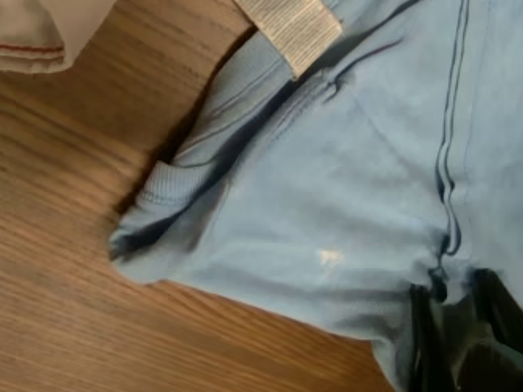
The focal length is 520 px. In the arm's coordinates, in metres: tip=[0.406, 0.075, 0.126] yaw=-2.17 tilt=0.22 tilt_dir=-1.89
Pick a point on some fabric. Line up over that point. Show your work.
Fabric: pixel (492, 138)
Where the gripper would land: (150, 135)
Error right in the image ≈ 0.160 m
Error up in the image ≈ -0.008 m
Image right, in the arm's axes = (cos(yaw), sin(yaw)) = (cos(-2.17), sin(-2.17)) = (-0.564, -0.826)
Image up, in the arm's axes = (-sin(yaw), cos(yaw)) = (0.826, -0.564)
Move = error right · image right + error up · image up = 0.160 · (-0.564, -0.826) + (-0.008) · (0.826, -0.564) = (-0.097, -0.128) m
New position = tip + move = (0.406, 0.075) + (-0.097, -0.128) = (0.309, -0.053) m
Length of the move = √((-0.097)² + (-0.128)²) = 0.161 m
Lined up before the move (within 0.02 m)? 0.161 ≥ 0.02, so no
